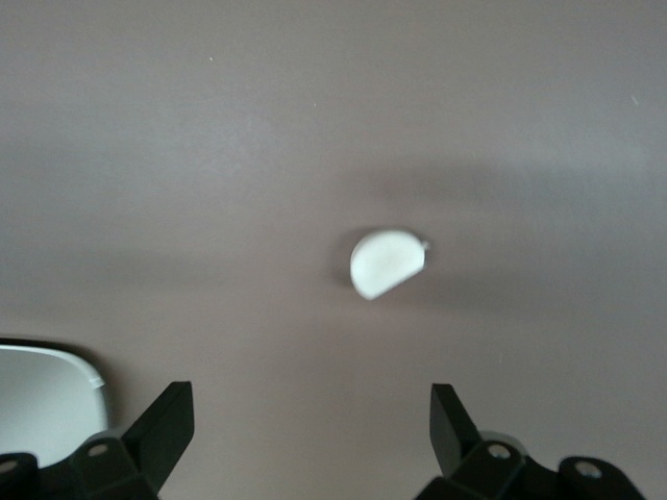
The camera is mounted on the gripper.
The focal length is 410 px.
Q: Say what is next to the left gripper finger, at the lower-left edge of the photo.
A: A white object with a rounded edge
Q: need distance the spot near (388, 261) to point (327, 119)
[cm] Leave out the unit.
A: 12.7
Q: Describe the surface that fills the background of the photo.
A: It is a plain, smooth, greyish-brown surface with a slight sheen.
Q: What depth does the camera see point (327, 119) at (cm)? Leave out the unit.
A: 33.2
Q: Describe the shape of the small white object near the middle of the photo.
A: It is rounded on one side with a straight cut edge, roughly like a half circle.
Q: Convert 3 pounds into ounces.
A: 3 pounds is 48 ounces.
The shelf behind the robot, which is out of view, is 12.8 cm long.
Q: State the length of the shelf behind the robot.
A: The shelf behind the robot is 12.8 cm long.
